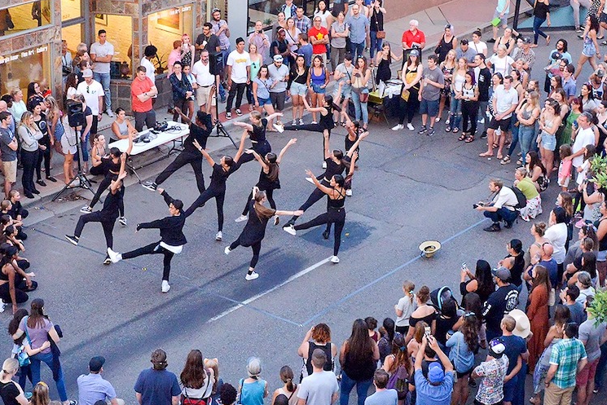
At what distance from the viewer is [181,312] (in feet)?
53.2

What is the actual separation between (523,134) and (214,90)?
5.87m

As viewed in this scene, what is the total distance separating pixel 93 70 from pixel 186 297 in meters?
7.24

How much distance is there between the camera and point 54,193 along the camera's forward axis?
19885 mm

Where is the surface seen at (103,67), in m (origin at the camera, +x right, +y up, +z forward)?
(-3.74, 2.54, 22.40)

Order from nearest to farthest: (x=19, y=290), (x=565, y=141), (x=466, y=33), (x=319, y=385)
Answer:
(x=319, y=385) < (x=19, y=290) < (x=565, y=141) < (x=466, y=33)

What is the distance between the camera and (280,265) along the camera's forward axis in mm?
17727

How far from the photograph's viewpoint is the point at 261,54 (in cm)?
2375

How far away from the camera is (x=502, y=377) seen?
507 inches

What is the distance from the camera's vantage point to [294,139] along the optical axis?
21.6 meters

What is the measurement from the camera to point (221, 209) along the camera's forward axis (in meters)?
18.0

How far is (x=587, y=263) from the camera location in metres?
14.9

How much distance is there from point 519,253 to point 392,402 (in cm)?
368

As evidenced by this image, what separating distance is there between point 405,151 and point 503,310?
330 inches

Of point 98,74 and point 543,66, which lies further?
point 543,66

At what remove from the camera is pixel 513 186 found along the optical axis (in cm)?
1958

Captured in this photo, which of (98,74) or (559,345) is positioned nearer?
(559,345)

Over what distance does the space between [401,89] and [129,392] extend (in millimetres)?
10676

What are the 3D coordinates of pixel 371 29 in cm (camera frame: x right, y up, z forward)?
(145, 374, 2617)

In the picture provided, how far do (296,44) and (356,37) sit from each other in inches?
74.6

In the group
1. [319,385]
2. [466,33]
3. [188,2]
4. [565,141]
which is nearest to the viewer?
[319,385]

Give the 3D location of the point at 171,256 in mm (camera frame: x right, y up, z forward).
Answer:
(-1824, -743, 16545)

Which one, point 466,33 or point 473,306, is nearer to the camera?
point 473,306
